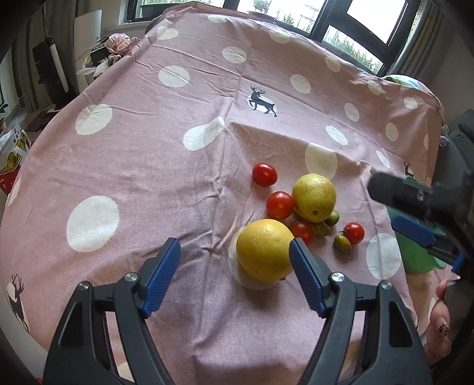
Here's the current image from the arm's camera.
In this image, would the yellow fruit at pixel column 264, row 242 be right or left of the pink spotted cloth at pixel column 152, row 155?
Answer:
right
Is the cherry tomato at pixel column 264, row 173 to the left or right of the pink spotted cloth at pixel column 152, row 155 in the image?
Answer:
right
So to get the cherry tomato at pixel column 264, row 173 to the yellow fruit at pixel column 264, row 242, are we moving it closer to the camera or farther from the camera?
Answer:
closer
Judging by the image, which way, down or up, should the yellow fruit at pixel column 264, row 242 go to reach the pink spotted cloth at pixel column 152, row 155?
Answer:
up
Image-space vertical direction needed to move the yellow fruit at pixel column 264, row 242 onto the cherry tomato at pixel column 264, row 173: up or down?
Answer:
up
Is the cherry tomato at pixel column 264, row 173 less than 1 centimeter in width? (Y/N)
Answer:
N
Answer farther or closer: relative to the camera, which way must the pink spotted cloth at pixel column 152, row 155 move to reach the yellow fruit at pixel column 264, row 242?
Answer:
closer
